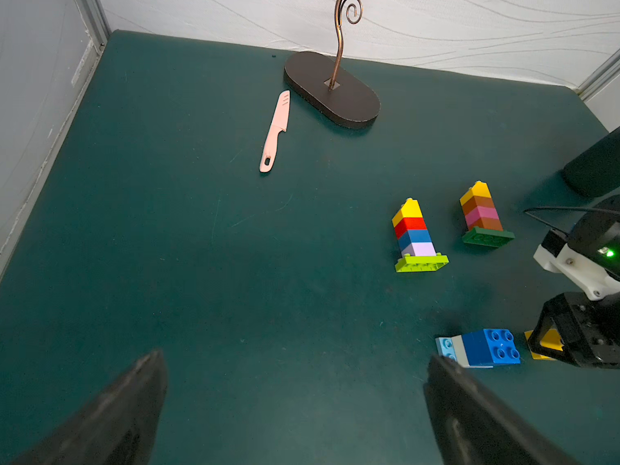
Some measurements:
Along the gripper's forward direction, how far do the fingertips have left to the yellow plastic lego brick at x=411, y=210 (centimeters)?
~30.3 centimeters
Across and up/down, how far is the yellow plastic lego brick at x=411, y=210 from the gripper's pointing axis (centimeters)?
17.0 centimeters to the right, 8.8 centimeters down
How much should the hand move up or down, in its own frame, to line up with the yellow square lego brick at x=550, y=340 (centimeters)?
17.9 centimeters down
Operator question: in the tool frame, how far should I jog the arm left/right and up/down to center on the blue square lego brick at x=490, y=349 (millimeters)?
209 millimeters to the right, 165 millimeters down
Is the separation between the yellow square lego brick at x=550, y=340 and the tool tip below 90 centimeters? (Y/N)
Y
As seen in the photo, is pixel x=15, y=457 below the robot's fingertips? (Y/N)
Y
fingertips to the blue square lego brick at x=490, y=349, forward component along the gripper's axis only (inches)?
~5.6 inches
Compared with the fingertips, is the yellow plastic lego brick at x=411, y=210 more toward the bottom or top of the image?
top
